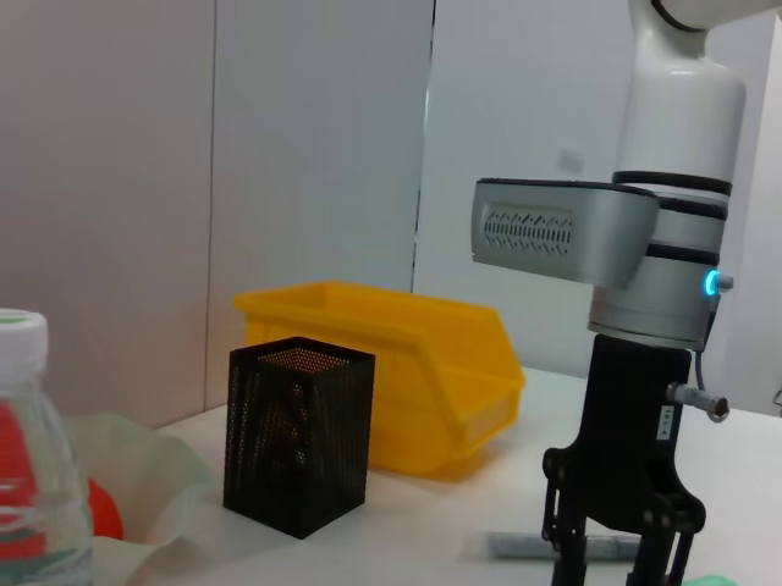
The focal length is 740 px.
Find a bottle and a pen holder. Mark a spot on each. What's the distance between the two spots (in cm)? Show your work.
Bottle: pixel (44, 512), depth ≈ 24.5 cm
Pen holder: pixel (299, 391), depth ≈ 46.2 cm
Gap across the image ≈ 6.0 cm
Depth gap = 46.2 − 24.5 = 21.7 cm
Total distance = √(gap across the image² + depth gap²) = √(6.0² + 21.7²) = 22.5 cm
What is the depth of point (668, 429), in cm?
33.0
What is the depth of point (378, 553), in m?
0.465
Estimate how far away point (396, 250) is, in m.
0.983
